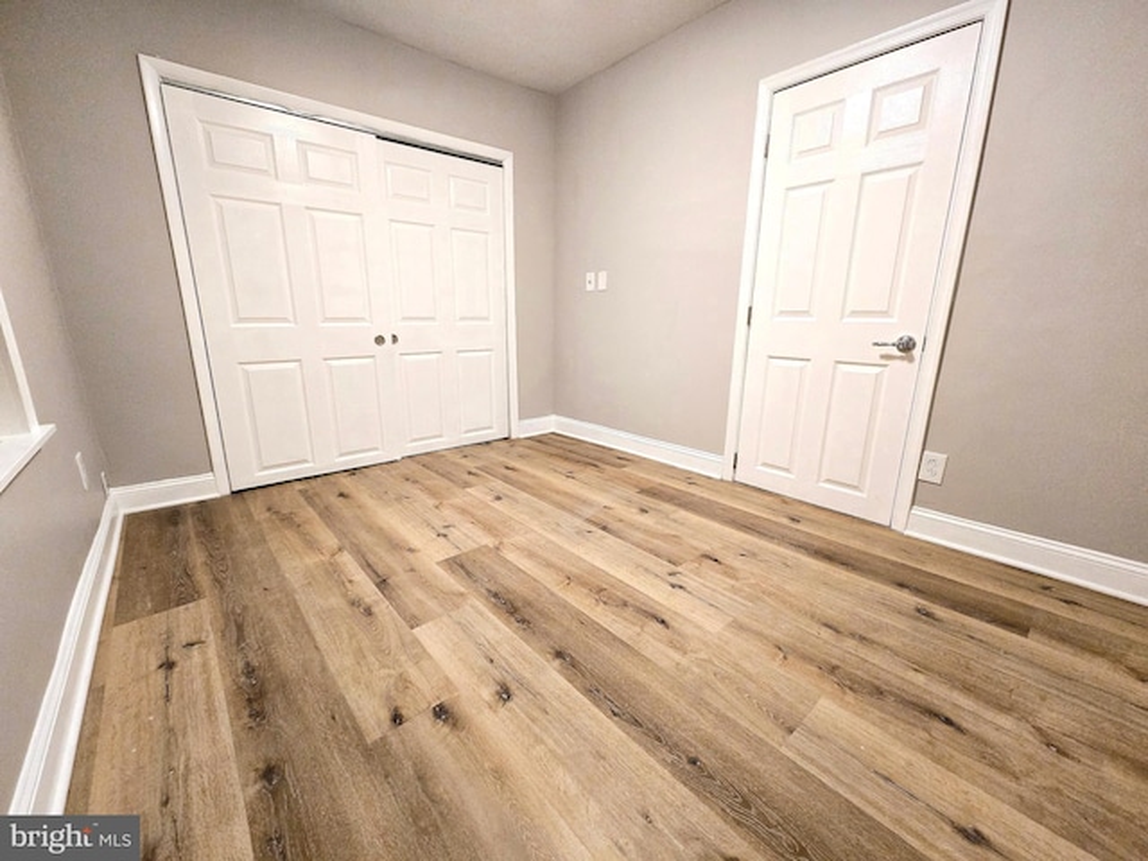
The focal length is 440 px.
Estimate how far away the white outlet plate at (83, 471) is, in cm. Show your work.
Opposite edges: (77, 452), (88, 490)
Physical span ~ 15.9 cm
Span in pixels = sqrt((88 - 77)**2 + (490 - 452)**2) = 40 px
Distance = focal length * physical span / span in pixels = 440 * 15.9 / 40 = 174.9 cm
